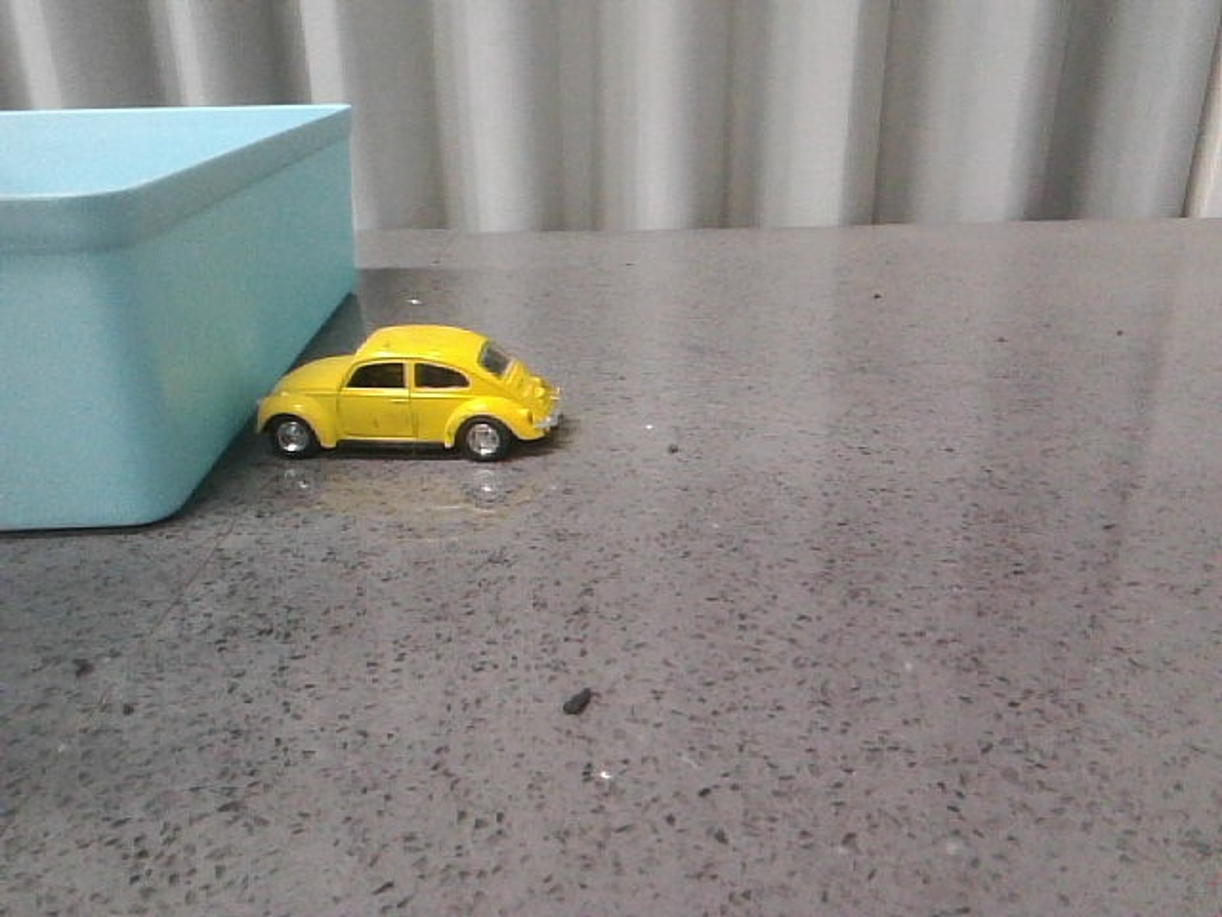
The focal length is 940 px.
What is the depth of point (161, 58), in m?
0.773
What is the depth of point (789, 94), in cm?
71.2
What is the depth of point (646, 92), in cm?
68.9
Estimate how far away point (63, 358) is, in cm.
26.0
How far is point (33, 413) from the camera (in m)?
0.266
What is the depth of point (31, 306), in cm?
25.3
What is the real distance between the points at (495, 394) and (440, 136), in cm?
52.8
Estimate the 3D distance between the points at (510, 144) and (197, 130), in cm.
24.0
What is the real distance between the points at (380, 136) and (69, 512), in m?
0.518
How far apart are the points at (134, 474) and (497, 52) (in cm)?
50.2
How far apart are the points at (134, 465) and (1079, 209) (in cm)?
74.0
